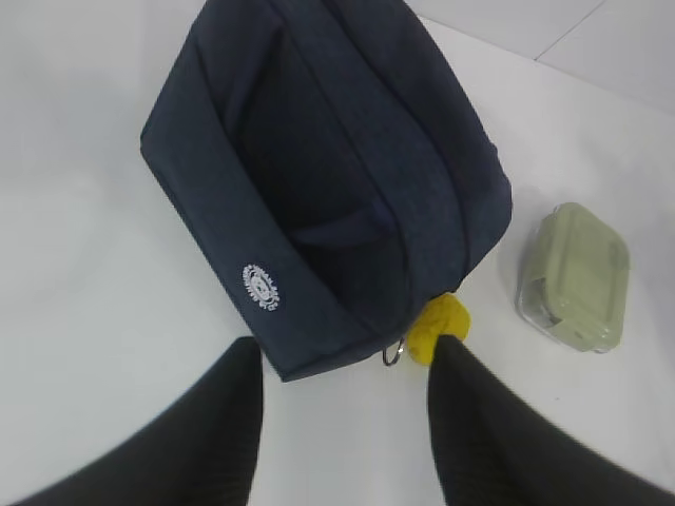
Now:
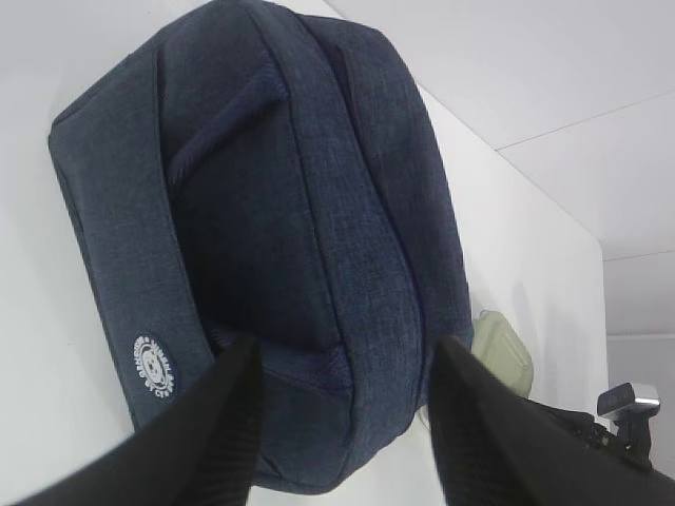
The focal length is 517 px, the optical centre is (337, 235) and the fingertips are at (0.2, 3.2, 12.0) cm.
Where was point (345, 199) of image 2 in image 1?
[356, 92]
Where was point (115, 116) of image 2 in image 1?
[179, 107]
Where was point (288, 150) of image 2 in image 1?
[298, 65]
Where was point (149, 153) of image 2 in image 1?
[208, 116]
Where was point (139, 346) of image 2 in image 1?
[247, 275]
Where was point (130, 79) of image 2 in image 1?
[181, 74]
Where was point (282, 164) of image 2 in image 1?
[297, 77]
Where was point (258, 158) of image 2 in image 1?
[282, 84]
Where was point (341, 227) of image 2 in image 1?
[356, 113]
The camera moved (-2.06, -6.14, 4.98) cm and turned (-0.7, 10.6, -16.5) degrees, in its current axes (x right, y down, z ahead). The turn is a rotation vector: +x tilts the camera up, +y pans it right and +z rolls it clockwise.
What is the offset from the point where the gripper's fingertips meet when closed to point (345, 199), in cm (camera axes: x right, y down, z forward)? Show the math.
Same point in image 1: (356, 92)
Lens distortion: small
Corrected for the turn = (356, 92) rotated by (0.7, -10.6, 16.5) degrees = (302, 82)
Disparity in y = 82 − 199 = -117 px
Pixels from centre = 82 − 235 = -153 px
Depth = (focal length × move down − pixels from centre × move ahead) / disparity = (517 × (-6.14) − (-153) × 4.98) / (-117) = (-3174.38 − (-761.94)) / (-117) = -2412.44 / (-117) = 20.6 cm
Right of the camera = (x − centre x) × depth / focal length = (345 − 337) × 20.6 / 517 = 0.3 cm
Down from the camera = (y − centre y) × depth / focal length = (199 − 235) × 20.6 / 517 = -1.4 cm
Offset = (right, down, depth) − fingertips = (0.3, -1.4, 20.6) − (0.2, 3.2, 12.0) = (0.1, -4.6, 8.6) cm
Between the fingers? no
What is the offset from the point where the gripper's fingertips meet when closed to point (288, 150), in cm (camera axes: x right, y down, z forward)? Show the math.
Same point in image 1: (298, 65)
Lens distortion: small
Corrected for the turn = (298, 65) rotated by (0.7, -10.6, 16.5) degrees = (253, 36)
Disparity in y = 36 − 150 = -114 px
Pixels from centre = 36 − 235 = -199 px
Depth = (focal length × move down − pixels from centre × move ahead) / disparity = (517 × (-6.14) − (-199) × 4.98) / (-114) = (-3174.38 − (-991.02)) / (-114) = -2183.36 / (-114) = 19.2 cm
Right of the camera = (x − centre x) × depth / focal length = (288 − 337) × 19.2 / 517 = -1.8 cm
Down from the camera = (y − centre y) × depth / focal length = (150 − 235) × 19.2 / 517 = -3.2 cm
Offset = (right, down, depth) − fingertips = (-1.8, -3.2, 19.2) − (0.2, 3.2, 12.0) = (-2.0, -6.4, 7.2) cm
Between the fingers? no
